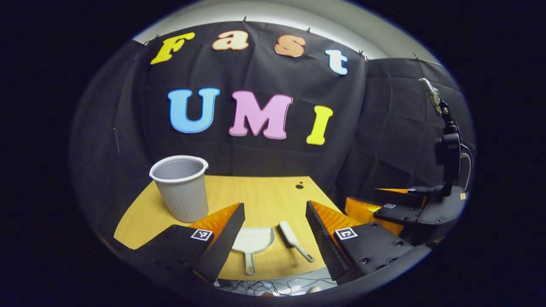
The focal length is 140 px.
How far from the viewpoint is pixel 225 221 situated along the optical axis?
0.326ft

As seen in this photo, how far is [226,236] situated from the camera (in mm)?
87

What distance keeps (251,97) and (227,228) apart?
50.3 cm

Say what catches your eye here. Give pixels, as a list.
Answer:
- short handle [250, 262]
- light wooden worktop [273, 196]
- garbage bin [181, 187]

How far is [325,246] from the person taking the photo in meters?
0.069

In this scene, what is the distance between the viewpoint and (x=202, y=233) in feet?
0.218

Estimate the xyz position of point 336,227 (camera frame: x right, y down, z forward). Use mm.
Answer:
(49, 61, 82)

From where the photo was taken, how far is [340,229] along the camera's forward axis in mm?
71

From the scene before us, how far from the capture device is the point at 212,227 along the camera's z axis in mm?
85

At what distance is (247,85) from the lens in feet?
1.498

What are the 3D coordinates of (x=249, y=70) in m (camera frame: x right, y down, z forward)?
(-0.090, -0.384, 0.433)

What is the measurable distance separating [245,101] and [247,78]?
0.361 ft

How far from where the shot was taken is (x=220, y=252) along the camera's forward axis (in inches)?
2.65
